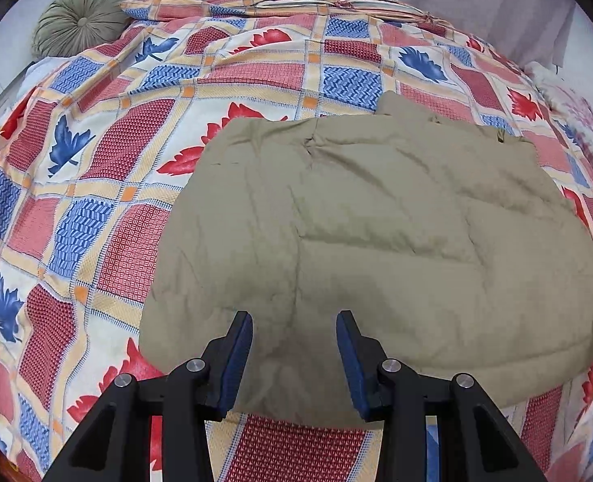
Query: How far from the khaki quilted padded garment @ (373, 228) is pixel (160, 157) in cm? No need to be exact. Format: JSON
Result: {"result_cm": 25}
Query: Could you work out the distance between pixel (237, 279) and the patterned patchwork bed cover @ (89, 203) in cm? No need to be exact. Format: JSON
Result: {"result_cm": 23}
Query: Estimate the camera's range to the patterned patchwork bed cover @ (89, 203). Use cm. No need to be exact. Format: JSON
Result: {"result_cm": 22}
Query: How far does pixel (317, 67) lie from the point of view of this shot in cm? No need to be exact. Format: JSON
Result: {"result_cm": 33}
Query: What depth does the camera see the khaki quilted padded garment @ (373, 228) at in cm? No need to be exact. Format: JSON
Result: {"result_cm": 16}
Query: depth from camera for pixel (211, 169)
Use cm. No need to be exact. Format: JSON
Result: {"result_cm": 21}
